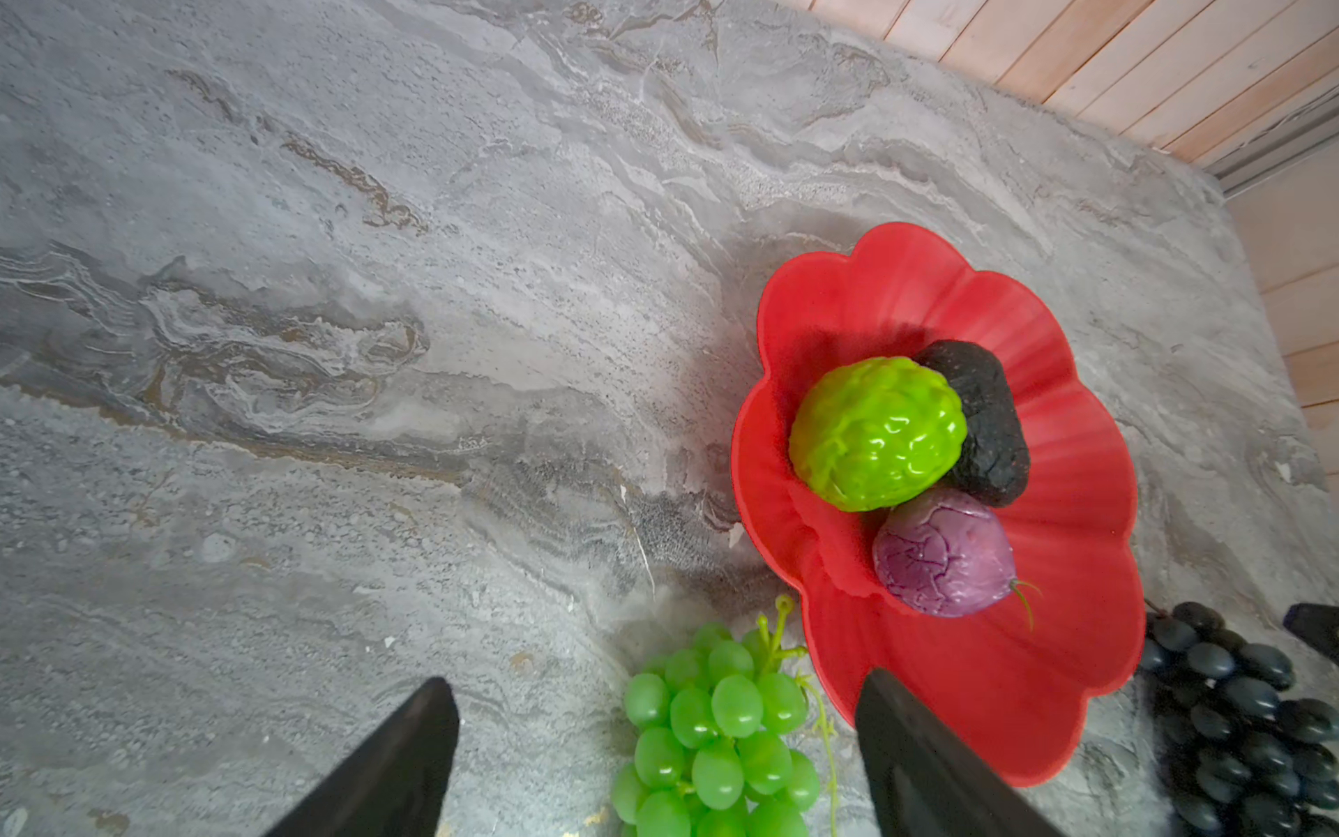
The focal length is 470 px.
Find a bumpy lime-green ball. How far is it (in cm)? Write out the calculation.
Position in the image: (881, 425)
Edge pixels: (855, 363), (897, 503)
Size in the image = sqrt((897 - 855)^2 + (503 - 363)^2) = 146 px
Physical size ≈ 6.4 cm
Depth = focal length * physical size / size in the image = 470 * 6.4 / 146 = 20.6 cm
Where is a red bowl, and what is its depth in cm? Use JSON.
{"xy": [1006, 681], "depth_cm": 23.2}
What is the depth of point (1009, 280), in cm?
27.6
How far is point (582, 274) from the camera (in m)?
0.250
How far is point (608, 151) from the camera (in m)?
0.275
